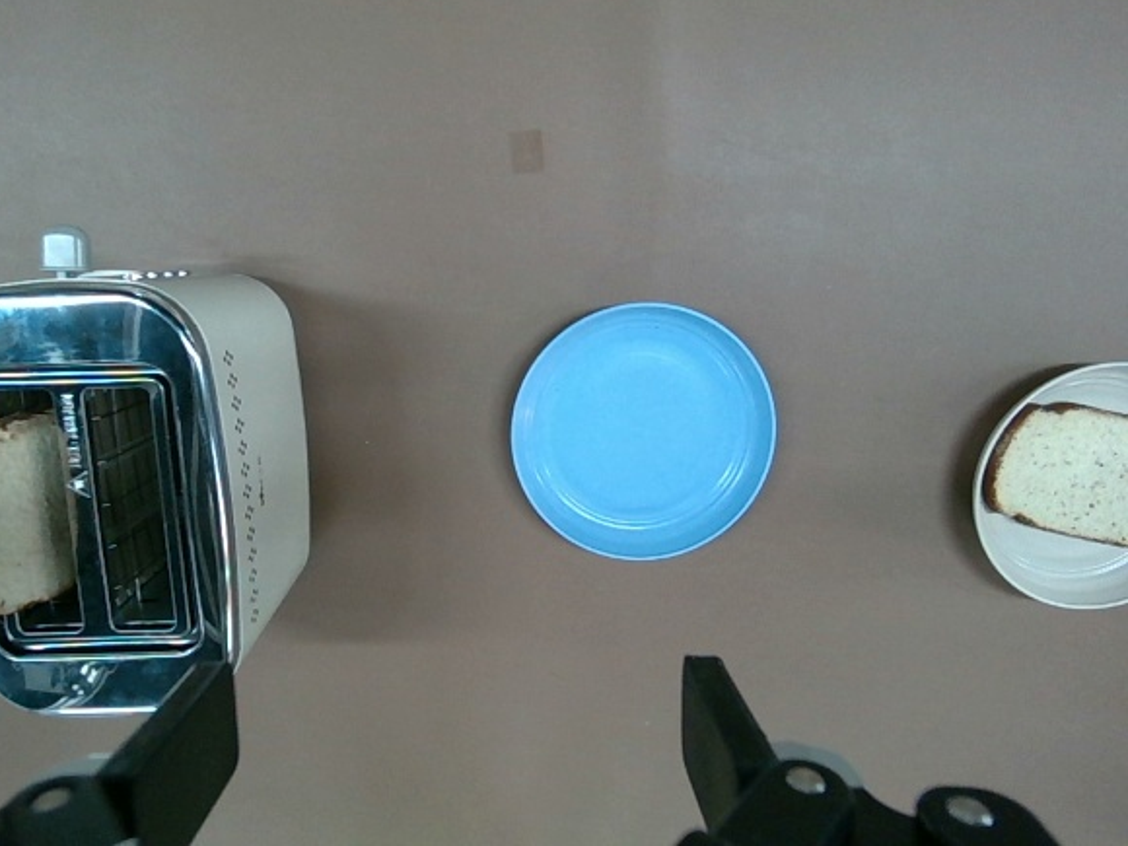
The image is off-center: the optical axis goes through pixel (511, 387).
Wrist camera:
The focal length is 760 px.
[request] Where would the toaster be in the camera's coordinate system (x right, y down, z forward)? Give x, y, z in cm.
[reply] (-18.3, -0.4, 39.6)
